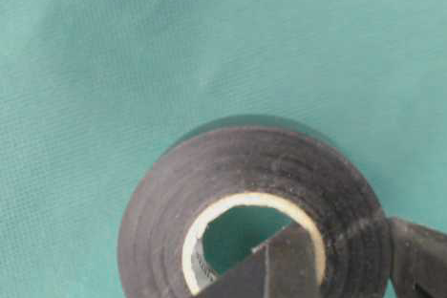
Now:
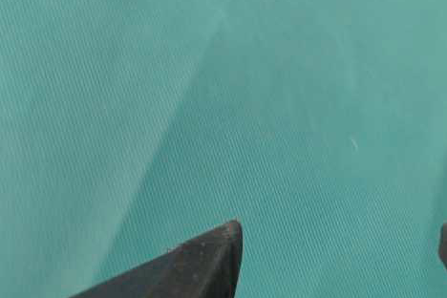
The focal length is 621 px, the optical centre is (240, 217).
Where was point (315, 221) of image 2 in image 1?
out of view
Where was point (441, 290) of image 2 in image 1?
out of view
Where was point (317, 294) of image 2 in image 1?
out of view
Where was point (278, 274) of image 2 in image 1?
out of view
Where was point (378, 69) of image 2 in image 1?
out of view
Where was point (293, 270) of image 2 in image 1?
out of view
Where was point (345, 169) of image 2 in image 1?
out of view
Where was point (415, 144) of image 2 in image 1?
out of view
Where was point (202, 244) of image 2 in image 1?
on the gripper
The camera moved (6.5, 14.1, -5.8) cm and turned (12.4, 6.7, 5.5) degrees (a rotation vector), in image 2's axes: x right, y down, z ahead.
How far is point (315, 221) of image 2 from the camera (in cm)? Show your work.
Match in image 1: out of view, so can't triangulate
Estimated depth: about 26.8 cm
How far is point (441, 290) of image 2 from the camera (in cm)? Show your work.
Match in image 1: out of view, so can't triangulate
Estimated depth: about 27.8 cm
